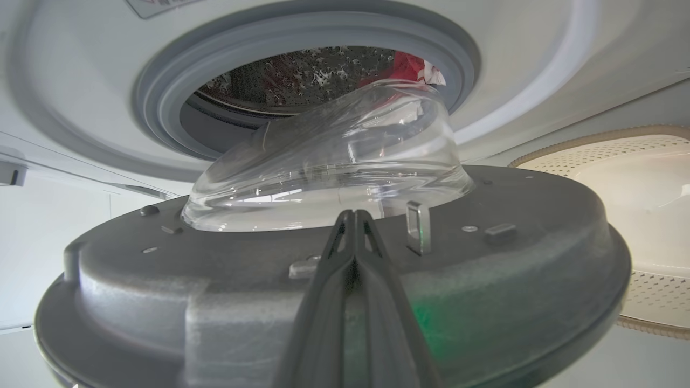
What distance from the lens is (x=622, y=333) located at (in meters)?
0.352

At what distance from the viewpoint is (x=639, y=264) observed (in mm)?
335

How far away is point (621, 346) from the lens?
34.9 cm
